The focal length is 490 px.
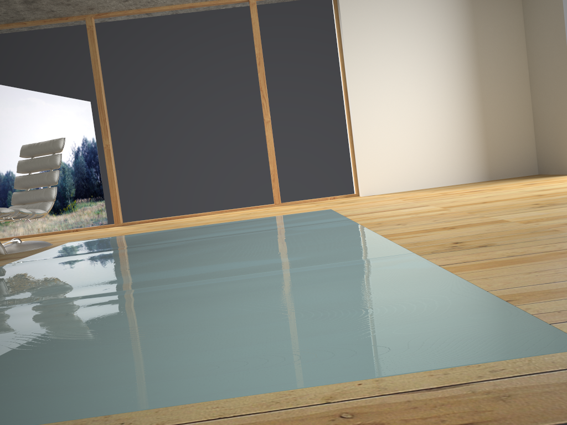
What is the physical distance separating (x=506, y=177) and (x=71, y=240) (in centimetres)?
479

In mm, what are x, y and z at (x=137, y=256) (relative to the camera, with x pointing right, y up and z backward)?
(-881, -355, -2963)

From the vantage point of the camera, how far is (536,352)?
0.93 m

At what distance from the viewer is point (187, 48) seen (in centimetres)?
569

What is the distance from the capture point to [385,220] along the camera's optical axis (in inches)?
127

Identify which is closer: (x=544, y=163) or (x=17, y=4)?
(x=17, y=4)

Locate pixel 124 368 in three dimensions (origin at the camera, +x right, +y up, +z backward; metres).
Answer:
(-0.36, -0.39, -1.12)

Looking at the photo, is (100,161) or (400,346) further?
(100,161)

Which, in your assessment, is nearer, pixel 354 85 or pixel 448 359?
pixel 448 359

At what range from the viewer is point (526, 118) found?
5.72 metres

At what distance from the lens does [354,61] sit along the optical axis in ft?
18.4

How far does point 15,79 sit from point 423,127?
4.72 metres

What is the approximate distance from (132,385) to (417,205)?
329cm

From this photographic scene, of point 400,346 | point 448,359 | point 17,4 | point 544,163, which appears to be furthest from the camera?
point 544,163

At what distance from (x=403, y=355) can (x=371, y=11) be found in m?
5.26

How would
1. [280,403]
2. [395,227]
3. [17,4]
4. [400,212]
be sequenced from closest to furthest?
1. [280,403]
2. [395,227]
3. [400,212]
4. [17,4]

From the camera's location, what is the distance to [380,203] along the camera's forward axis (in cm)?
454

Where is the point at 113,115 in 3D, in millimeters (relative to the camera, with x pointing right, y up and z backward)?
(-1967, 949, -5689)

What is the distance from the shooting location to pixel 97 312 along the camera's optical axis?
66.2 inches

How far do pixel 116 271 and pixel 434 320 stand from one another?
1.78m

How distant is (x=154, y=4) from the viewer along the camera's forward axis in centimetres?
553

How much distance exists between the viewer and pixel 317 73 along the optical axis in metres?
5.75

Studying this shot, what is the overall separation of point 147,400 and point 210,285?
3.15ft
